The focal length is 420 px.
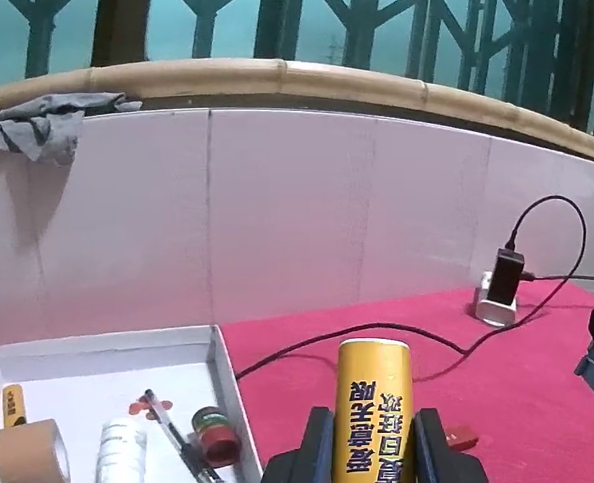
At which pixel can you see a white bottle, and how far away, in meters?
(121, 461), 0.233 meters

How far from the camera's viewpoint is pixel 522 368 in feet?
1.35

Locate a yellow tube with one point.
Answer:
(374,441)

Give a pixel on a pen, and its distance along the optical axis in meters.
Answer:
(177, 441), 0.293 meters

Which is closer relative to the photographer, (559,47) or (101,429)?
(101,429)

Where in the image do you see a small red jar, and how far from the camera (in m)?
[215, 431], 0.276 m

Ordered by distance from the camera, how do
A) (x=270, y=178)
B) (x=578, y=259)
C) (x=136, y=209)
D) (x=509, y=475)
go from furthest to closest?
(x=578, y=259), (x=270, y=178), (x=136, y=209), (x=509, y=475)

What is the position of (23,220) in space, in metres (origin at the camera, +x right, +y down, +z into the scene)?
(-0.291, -0.038, 0.376)

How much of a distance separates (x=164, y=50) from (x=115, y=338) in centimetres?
44.6

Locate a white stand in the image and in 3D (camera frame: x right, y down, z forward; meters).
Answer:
[497, 312], at (0.267, 0.089, 0.507)

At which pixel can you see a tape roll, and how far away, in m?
[32, 461], 0.215 m

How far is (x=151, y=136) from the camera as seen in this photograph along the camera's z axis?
0.41 metres

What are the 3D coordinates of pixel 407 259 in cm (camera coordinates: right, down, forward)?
(15.2, 2.3, 56.4)

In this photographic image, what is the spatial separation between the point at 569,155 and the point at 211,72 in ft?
1.99

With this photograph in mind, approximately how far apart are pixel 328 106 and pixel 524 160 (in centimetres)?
33.1

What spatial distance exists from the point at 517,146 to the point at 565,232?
0.24m

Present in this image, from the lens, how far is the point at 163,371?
389 millimetres

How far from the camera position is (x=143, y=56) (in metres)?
0.47

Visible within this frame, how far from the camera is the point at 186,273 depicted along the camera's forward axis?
46.1cm

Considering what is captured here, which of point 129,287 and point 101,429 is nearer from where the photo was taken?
point 101,429

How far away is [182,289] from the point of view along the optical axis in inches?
18.28

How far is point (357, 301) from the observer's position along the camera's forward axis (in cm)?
55.3

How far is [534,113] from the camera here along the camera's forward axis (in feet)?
2.06
